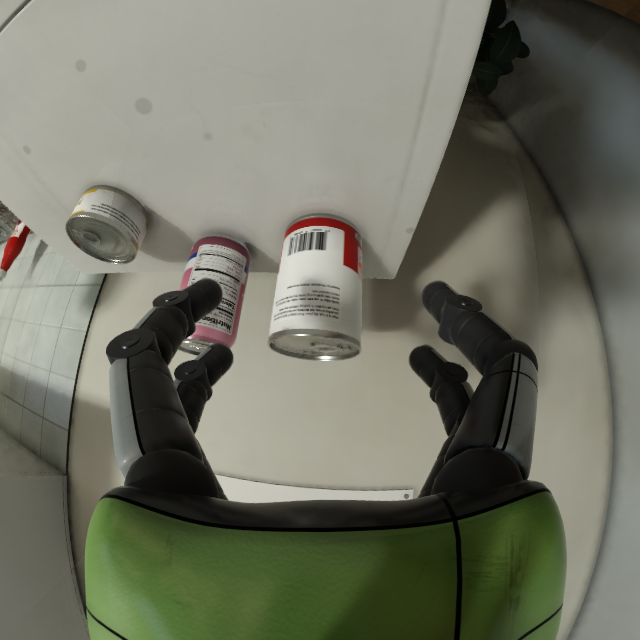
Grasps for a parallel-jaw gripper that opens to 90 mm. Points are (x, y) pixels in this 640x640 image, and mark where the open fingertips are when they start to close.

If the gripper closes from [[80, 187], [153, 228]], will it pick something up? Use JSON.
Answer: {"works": true}

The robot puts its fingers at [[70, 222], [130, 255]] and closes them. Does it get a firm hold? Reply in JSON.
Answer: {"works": false, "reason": "slips"}

